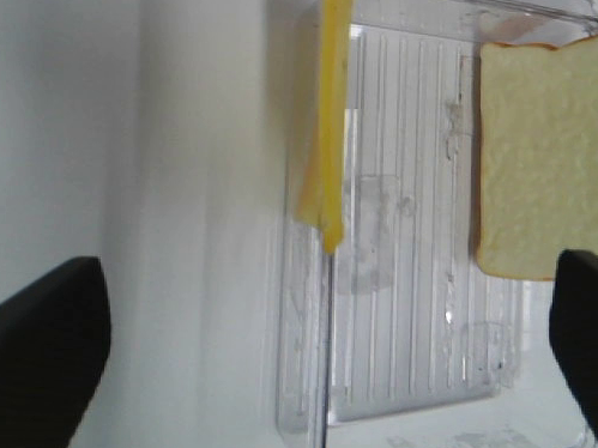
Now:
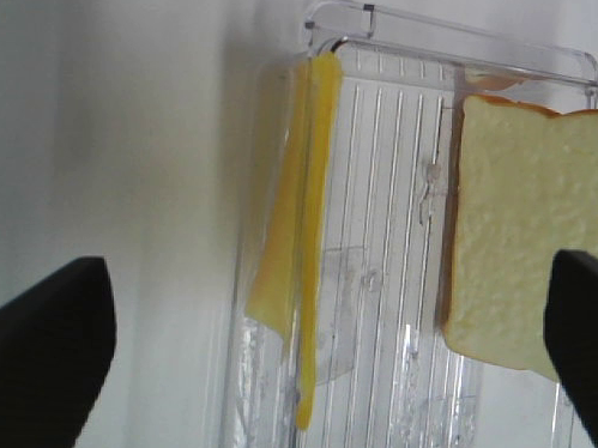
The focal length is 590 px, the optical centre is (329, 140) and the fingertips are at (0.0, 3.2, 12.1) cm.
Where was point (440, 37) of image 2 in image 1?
out of view
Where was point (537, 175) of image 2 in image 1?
[545, 102]
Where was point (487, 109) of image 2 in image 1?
[500, 53]
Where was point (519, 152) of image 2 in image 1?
[528, 85]
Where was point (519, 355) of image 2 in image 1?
[540, 266]
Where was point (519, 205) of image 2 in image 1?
[531, 131]
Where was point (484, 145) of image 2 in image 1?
[499, 84]
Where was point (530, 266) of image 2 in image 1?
[544, 183]
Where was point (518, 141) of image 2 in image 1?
[527, 76]
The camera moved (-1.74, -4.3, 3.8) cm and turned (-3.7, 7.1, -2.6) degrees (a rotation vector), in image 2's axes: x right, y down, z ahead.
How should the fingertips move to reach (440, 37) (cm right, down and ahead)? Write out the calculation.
In image 1: out of view, so can't triangulate
Depth: about 18.8 cm
Right of the camera = (x - centre x) * depth / focal length = (440 - 329) * 18.8 / 590 = 3.5 cm
Down from the camera = (y - centre y) * depth / focal length = (37 - 140) * 18.8 / 590 = -3.3 cm
Offset = (right, down, depth) - fingertips = (3.5, -3.3, 18.8) - (0.0, 3.2, 12.1) = (3.5, -6.5, 6.7) cm
Would closing now pinch that exact spot? no
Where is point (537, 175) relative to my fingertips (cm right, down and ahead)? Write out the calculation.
In image 1: (545, 102)
Lens distortion: small
Without the rotation = (545, 102) rotated by (3.7, -7.1, 2.6) degrees = (469, 74)
Shift in y = 74 - 175 = -101 px
Pixels from centre = 74 - 140 = -66 px
Depth = (focal length * move down - pixels from centre * move ahead) / shift = (590 * (-4.3) - (-66) * 3.8) / (-101) = (-2537 - (-250.8)) / (-101) = -2286.2 / (-101) = 22.6 cm
Right of the camera = (x - centre x) * depth / focal length = (537 - 329) * 22.6 / 590 = 8.0 cm
Down from the camera = (y - centre y) * depth / focal length = (175 - 140) * 22.6 / 590 = 1.3 cm
Offset = (right, down, depth) - fingertips = (8.0, 1.3, 22.6) - (0.0, 3.2, 12.1) = (8.0, -1.9, 10.5) cm
Would closing now pinch that exact spot? no
